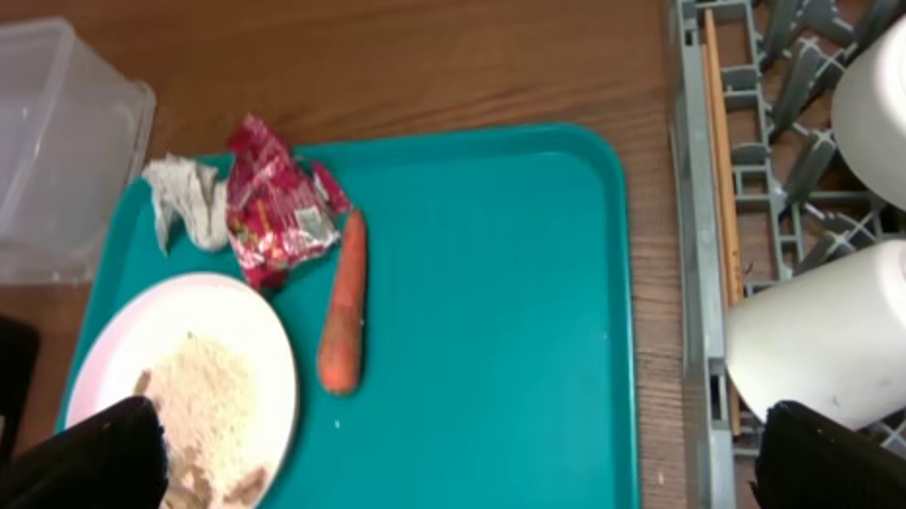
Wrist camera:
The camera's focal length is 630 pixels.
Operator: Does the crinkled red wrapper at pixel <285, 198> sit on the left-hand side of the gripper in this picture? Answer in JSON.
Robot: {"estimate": true}
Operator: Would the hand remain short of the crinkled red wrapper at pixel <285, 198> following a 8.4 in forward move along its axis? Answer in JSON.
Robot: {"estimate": true}
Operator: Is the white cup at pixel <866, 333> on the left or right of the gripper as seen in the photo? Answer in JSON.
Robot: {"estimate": "right"}
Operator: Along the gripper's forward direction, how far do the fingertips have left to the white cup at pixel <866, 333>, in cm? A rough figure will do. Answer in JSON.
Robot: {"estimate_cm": 13}
